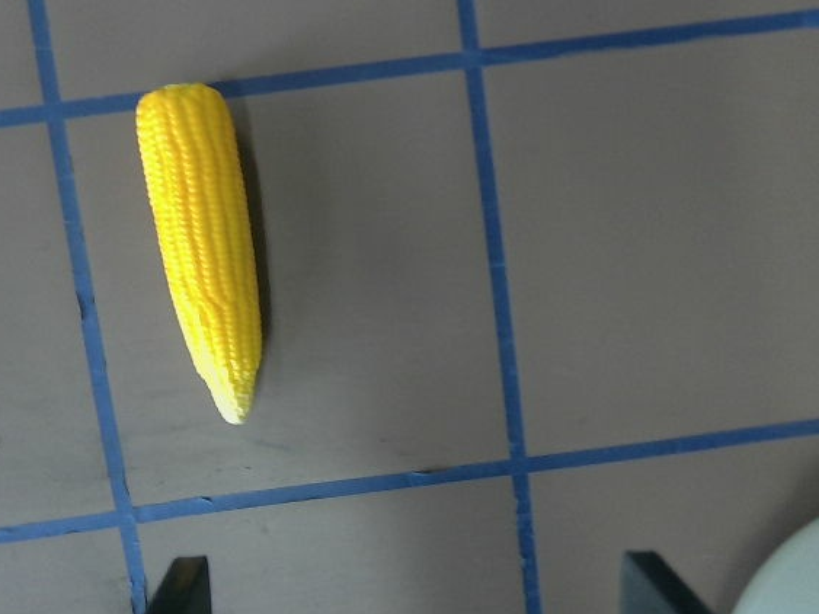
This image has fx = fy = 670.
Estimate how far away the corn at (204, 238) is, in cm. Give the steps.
Real size ≈ 18.5 cm
Edges: (177, 84), (238, 422)
Apparent size = √((238 − 177)² + (422 − 84)²) = 343 px
Depth = focal length × real size / apparent size = 670 × 18.5 / 343 = 36.1 cm
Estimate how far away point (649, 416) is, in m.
0.41
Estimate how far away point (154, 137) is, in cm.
34.8
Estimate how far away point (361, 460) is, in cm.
41.1
